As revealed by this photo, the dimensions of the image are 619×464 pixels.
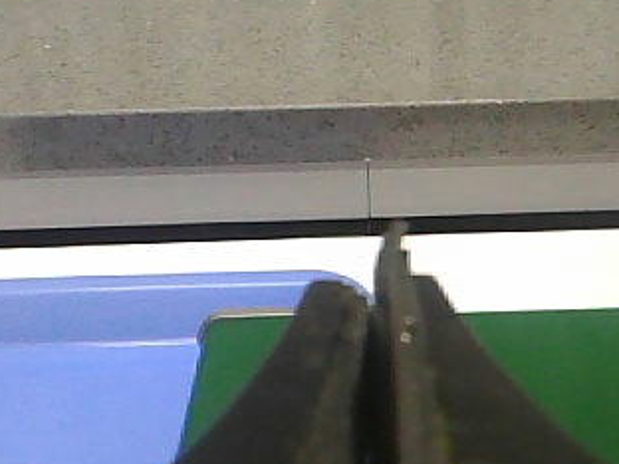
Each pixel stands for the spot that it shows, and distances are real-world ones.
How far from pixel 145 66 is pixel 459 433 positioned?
1.978 ft

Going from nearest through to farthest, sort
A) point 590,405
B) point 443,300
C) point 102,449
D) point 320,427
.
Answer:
point 320,427
point 443,300
point 590,405
point 102,449

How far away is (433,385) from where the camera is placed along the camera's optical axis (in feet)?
0.296

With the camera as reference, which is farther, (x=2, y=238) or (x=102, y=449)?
(x=2, y=238)

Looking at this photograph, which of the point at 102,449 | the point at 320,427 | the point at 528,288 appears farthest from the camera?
the point at 528,288

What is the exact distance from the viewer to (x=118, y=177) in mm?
625

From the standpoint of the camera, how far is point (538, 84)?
596 millimetres

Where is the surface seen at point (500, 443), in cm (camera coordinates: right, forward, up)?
(1.6, 8.1, -1.7)

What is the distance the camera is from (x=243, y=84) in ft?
2.046

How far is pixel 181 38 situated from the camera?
0.699 metres

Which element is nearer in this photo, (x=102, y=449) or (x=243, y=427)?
(x=243, y=427)

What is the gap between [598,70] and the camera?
1.989ft

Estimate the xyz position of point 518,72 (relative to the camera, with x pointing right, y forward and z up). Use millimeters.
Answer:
(135, 612, 102)

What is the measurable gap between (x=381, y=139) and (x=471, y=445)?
0.524 m

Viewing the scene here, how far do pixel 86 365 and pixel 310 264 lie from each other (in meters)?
0.149

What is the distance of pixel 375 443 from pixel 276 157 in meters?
0.508

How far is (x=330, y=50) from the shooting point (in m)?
0.665

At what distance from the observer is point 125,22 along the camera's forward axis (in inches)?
28.86

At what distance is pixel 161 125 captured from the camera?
0.599 m

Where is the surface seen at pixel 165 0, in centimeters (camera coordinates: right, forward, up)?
(-11.6, 77.4, 18.5)

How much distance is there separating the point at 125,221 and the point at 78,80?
98mm

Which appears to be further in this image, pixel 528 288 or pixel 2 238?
pixel 2 238

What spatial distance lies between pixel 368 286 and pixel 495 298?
0.075 meters
